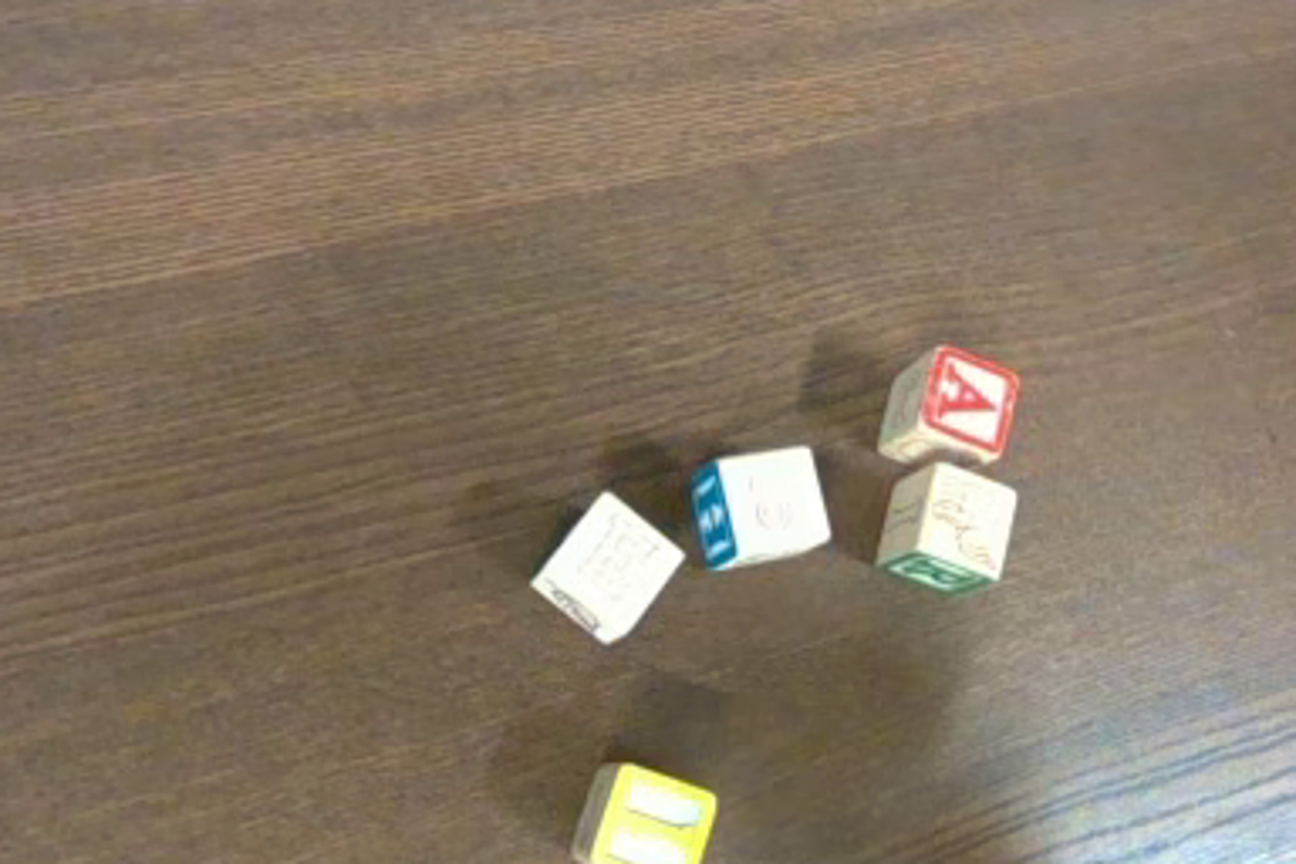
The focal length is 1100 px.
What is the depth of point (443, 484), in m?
0.341
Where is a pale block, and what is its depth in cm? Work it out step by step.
Position in the image: (615, 561)
Edge pixels: (573, 615), (647, 523)
Apparent size = sqrt((647 - 573)**2 + (615 - 523)**2) = 118 px
Actual size ~ 3.4 cm
Distance = focal length * actual size / apparent size = 1100 * 3.4 / 118 = 31.7 cm
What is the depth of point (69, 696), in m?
0.307
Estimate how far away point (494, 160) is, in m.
0.363
